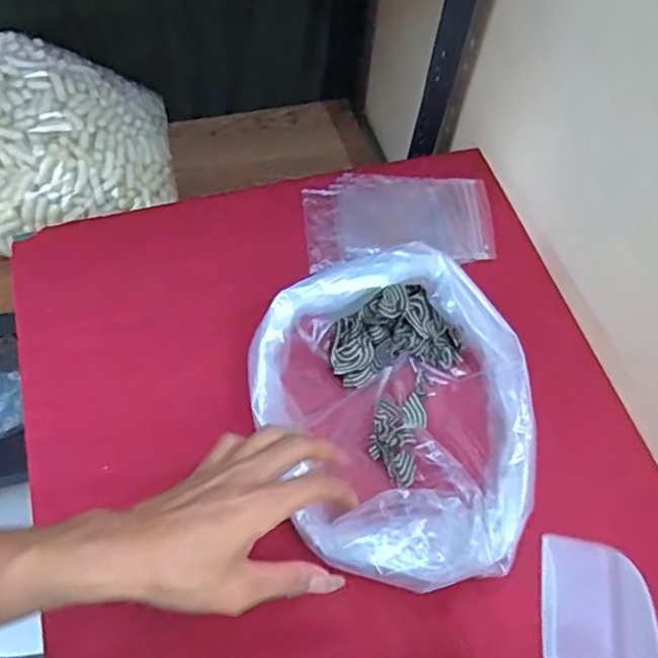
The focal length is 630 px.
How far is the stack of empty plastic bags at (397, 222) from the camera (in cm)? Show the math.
Opposite edges: (303, 223), (490, 212)
Real span: about 19.1 cm
Span in pixels = sqrt((490 - 303)^2 + (223 - 212)^2) = 187 px
Depth = focal length * real span / span in pixels = 630 * 19.1 / 187 = 64.3 cm
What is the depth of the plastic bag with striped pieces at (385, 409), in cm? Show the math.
Opposite edges: (416, 243), (416, 592)
Real span: about 27.5 cm
Span in pixels = 592 - 243 = 349 px
Depth = focal length * real span / span in pixels = 630 * 27.5 / 349 = 49.6 cm
